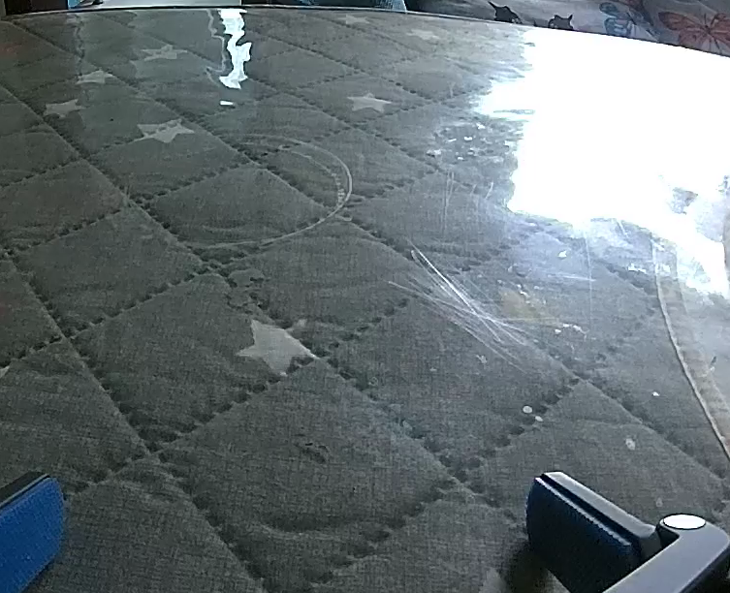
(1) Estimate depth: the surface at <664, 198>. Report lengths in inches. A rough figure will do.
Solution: 12
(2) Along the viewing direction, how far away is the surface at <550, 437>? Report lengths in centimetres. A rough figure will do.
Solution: 18
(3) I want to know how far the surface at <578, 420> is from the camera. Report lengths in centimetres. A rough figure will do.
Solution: 19
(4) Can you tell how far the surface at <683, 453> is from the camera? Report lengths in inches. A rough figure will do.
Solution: 7
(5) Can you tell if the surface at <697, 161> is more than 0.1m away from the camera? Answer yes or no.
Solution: Yes
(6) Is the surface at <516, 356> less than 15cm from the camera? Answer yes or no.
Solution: No
